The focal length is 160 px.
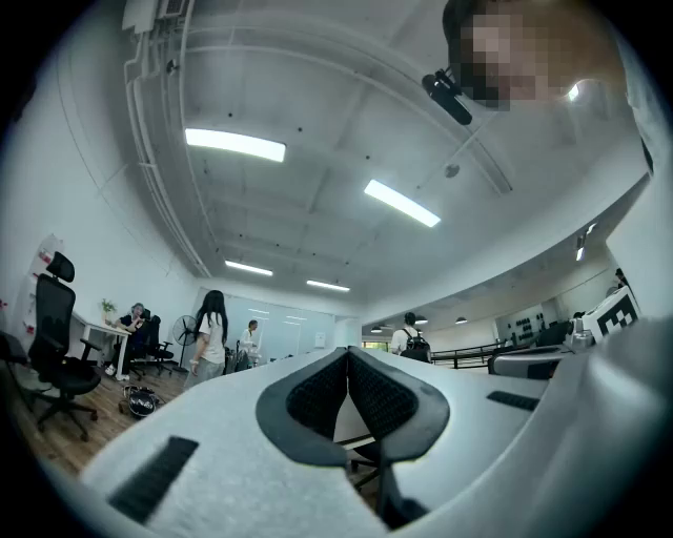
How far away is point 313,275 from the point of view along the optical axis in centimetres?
543.2

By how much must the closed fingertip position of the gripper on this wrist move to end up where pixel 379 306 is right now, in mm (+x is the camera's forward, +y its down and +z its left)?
(4776, 1108, -1145)

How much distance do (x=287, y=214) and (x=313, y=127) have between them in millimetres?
1760

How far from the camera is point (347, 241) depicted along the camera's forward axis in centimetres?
405.2

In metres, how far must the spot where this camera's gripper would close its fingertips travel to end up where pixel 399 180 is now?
2.944

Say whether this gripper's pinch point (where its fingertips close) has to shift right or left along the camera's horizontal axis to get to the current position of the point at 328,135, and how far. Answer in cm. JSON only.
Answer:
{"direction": "left", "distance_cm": 20.4}

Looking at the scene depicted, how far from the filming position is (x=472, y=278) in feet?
7.896

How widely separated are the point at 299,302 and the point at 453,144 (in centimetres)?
528.1

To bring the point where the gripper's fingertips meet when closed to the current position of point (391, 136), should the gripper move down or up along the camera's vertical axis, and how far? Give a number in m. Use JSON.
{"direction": "up", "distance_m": 1.906}

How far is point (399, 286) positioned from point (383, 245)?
1.213 metres

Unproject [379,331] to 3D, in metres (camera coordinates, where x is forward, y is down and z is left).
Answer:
(6.702, 2.751, -1.618)

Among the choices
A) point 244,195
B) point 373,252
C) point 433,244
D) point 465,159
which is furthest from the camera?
point 373,252

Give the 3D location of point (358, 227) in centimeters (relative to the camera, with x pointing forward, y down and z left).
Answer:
(367.1, -99.4, -36.7)

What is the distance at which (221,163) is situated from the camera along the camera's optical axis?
213.2 cm

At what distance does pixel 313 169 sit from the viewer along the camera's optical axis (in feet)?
7.950

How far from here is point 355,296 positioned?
19.312 ft

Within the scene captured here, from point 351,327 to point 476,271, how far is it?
4.404 m

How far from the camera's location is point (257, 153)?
1.319m

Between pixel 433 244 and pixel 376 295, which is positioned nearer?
pixel 433 244

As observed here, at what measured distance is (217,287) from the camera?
408.5 centimetres

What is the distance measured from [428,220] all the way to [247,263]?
4.967 m

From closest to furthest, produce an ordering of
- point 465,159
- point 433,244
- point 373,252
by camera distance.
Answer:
1. point 465,159
2. point 433,244
3. point 373,252

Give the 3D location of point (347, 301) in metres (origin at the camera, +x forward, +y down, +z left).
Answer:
(5.659, 1.137, -0.183)

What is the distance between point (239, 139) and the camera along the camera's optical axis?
3.788 feet

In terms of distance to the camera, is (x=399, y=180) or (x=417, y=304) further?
(x=417, y=304)

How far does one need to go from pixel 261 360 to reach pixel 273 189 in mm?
4268

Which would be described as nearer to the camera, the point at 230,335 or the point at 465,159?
the point at 465,159
